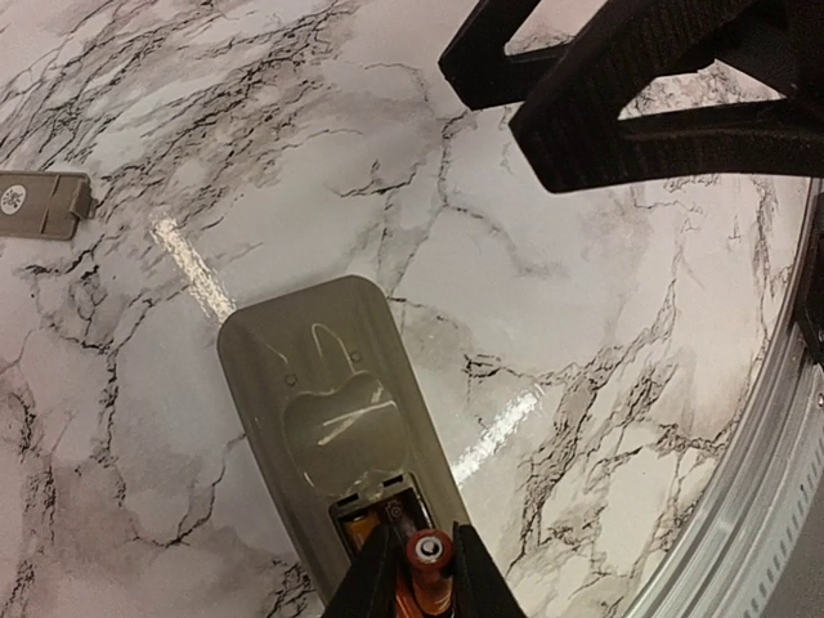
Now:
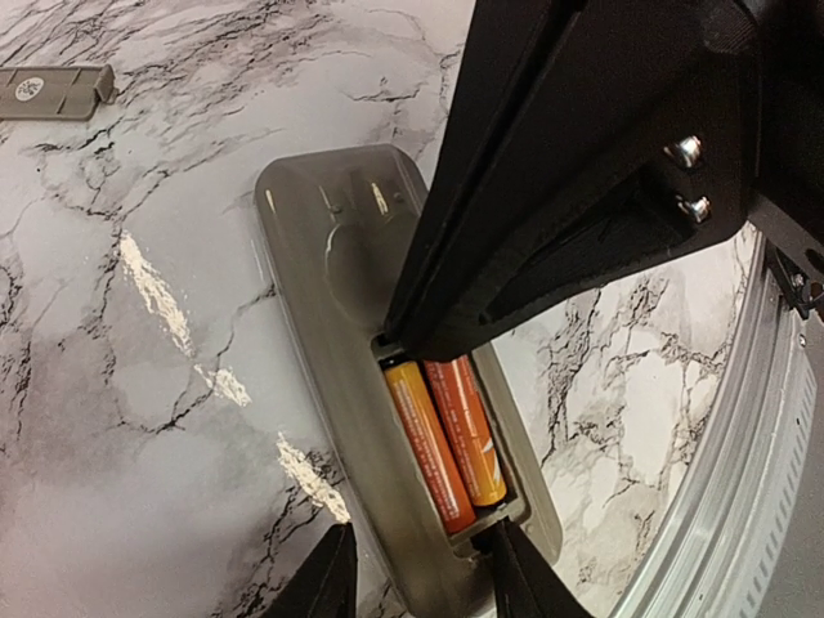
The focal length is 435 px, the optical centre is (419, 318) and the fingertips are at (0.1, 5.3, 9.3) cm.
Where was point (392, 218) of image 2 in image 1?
[351, 378]
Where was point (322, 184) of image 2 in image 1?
[279, 347]
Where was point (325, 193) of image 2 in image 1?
[283, 355]
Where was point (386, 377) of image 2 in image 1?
[346, 532]
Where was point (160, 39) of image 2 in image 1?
[136, 130]
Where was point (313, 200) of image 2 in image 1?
[270, 365]
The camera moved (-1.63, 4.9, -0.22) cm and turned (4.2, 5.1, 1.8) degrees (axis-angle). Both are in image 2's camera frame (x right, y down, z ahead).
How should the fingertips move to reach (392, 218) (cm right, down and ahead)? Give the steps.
In image 1: (351, 378)
Lens distortion: small
Corrected for the turn = (351, 378) rotated by (-4.2, -5.1, -1.8) degrees = (312, 415)
Parallax in y = 415 − 218 = 197 px
Pixels from centre = 415 − 318 = 97 px
Depth = (focal length × move down − pixels from centre × move ahead) ÷ parallax = (435 × 4.9 − 97 × (-0.22)) ÷ 197 = (2131.5 − (-21.34)) ÷ 197 = 2152.84 ÷ 197 = 10.9 cm
Right of the camera = (x − centre x) × depth ÷ focal length = (392 − 419) × 10.9 ÷ 435 = -0.7 cm
Down from the camera = (y − centre y) × depth ÷ focal length = (218 − 318) × 10.9 ÷ 435 = -2.5 cm
Offset = (right, down, depth) − fingertips = (-0.7, -2.5, 10.9) − (0.1, 5.3, 9.3) = (-0.8, -7.8, 1.6) cm
If I closed now, would that point be between the fingertips? no
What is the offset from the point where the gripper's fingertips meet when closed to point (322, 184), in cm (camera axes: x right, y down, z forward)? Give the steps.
In image 1: (279, 347)
Lens distortion: small
Corrected for the turn = (279, 347) rotated by (-4.2, -5.1, -1.8) degrees = (235, 386)
Parallax in y = 386 − 184 = 202 px
Pixels from centre = 386 − 318 = 68 px
Depth = (focal length × move down − pixels from centre × move ahead) ÷ parallax = (435 × 4.9 − 68 × (-0.22)) ÷ 202 = (2131.5 − (-14.96)) ÷ 202 = 2146.46 ÷ 202 = 10.6 cm
Right of the camera ≈ -2.5 cm
Down from the camera ≈ -3.4 cm
Offset = (right, down, depth) − fingertips = (-2.5, -3.4, 10.6) − (0.1, 5.3, 9.3) = (-2.6, -8.7, 1.3) cm
If I closed now, would that point be between the fingertips? no
